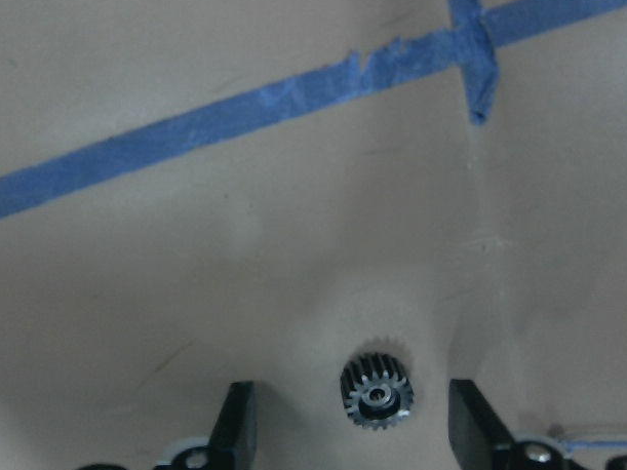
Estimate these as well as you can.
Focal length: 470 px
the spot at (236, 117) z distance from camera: 12.2 centimeters
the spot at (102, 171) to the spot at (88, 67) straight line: 2.6 centimeters
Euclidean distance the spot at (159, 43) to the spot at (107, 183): 3.8 centimeters
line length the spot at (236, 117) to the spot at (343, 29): 3.5 centimeters
